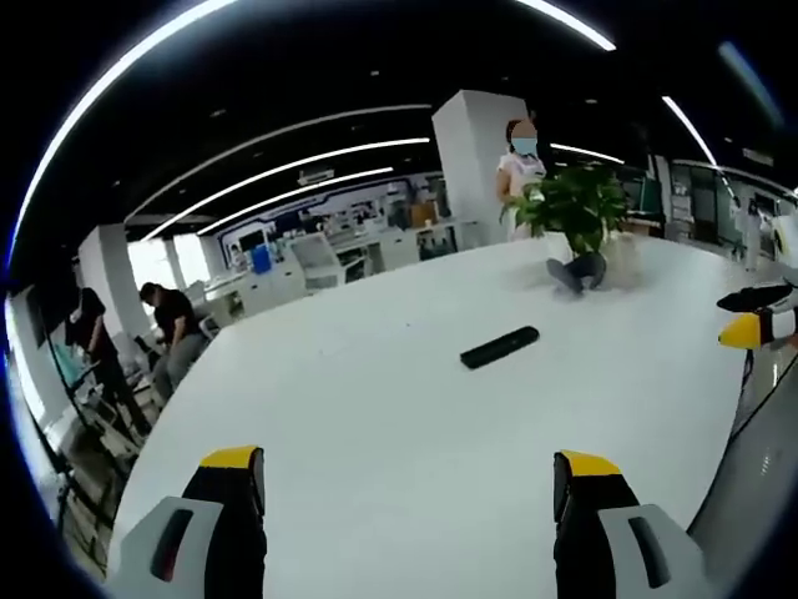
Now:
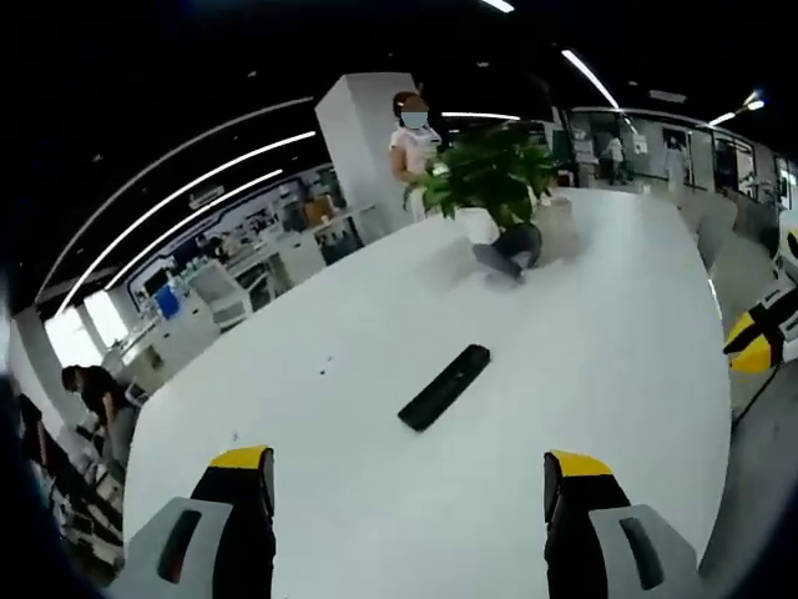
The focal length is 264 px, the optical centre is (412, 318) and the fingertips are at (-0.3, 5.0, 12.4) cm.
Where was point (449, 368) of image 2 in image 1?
[506, 336]
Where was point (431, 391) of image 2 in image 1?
[488, 347]
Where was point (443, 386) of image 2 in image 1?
[498, 345]
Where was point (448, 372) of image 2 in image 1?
[504, 338]
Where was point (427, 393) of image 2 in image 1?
[484, 348]
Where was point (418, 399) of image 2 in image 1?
[476, 350]
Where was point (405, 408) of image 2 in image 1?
[465, 353]
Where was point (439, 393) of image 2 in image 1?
[494, 349]
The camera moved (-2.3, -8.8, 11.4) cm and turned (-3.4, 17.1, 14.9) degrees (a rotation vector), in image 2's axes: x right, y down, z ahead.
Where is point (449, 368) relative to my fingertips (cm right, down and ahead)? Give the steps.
In image 1: (506, 336)
Lens distortion: small
With the camera's turn undone = (506, 336) rotated by (3.4, -17.1, -14.9) degrees = (424, 306)
Disparity in y = 306 - 368 = -62 px
Pixels from centre = 306 - 318 = -12 px
Depth = (focal length * move down - pixels from centre * move ahead) / disparity = (264 * (-8.8) - (-12) * 11.4) / (-62) = (-2323.2 - (-136.8)) / (-62) = -2186.4 / (-62) = 35.3 cm
Right of the camera = (x - centre x) * depth / focal length = (449 - 412) * 35.3 / 264 = 4.9 cm
Down from the camera = (y - centre y) * depth / focal length = (368 - 318) * 35.3 / 264 = 6.7 cm
From the fingertips = (right, down, depth) - fingertips = (4.9, 6.7, 35.3) - (-0.3, 5.0, 12.4) = (5.2, 1.7, 22.9) cm
If I closed now, would that point be between the fingertips? no
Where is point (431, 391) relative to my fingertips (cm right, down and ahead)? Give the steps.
In image 1: (488, 347)
Lens distortion: small
With the camera's turn undone = (488, 347) rotated by (3.4, -17.1, -14.9) degrees = (411, 321)
Disparity in y = 321 - 391 = -70 px
Pixels from centre = 321 - 318 = 3 px
Depth = (focal length * move down - pixels from centre * move ahead) / disparity = (264 * (-8.8) - 3 * 11.4) / (-70) = (-2323.2 - 34.2) / (-70) = -2357.4 / (-70) = 33.7 cm
Right of the camera = (x - centre x) * depth / focal length = (431 - 412) * 33.7 / 264 = 2.4 cm
Down from the camera = (y - centre y) * depth / focal length = (391 - 318) * 33.7 / 264 = 9.3 cm
From the fingertips = (right, down, depth) - fingertips = (2.4, 9.3, 33.7) - (-0.3, 5.0, 12.4) = (2.7, 4.3, 21.3) cm
If I closed now, would that point be between the fingertips? no
